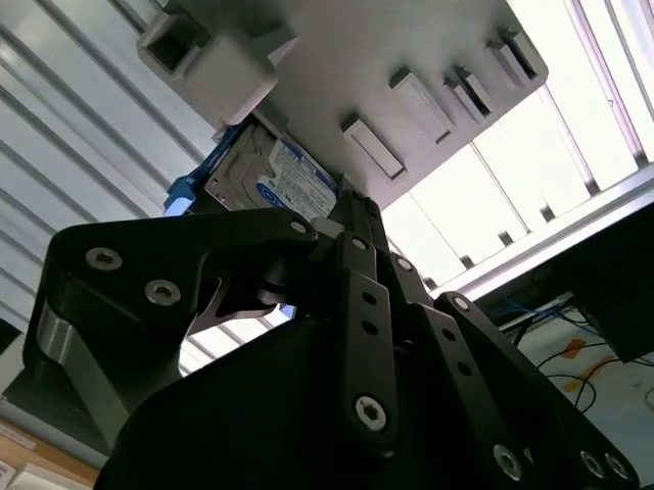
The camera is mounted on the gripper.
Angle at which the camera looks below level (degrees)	59
